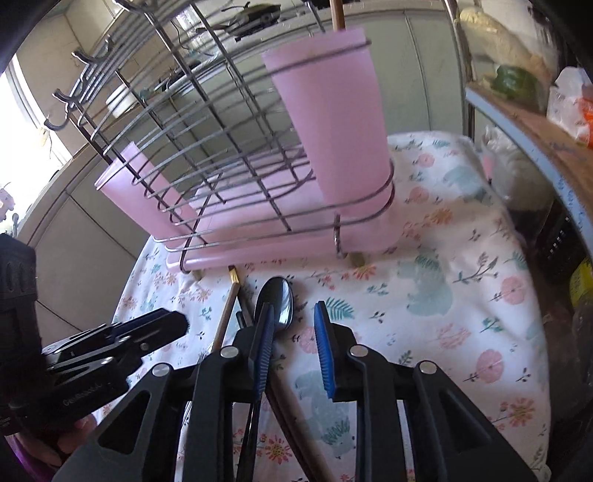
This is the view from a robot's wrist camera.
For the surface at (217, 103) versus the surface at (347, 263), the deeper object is the surface at (217, 103).
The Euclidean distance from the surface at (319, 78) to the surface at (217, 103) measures 1069 millimetres.
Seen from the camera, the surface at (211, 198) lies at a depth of 274 millimetres.
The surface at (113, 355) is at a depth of 84 millimetres.
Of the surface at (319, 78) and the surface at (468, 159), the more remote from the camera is the surface at (468, 159).
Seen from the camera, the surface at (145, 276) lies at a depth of 305 millimetres.
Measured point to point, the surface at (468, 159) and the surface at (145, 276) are 466 millimetres apart.
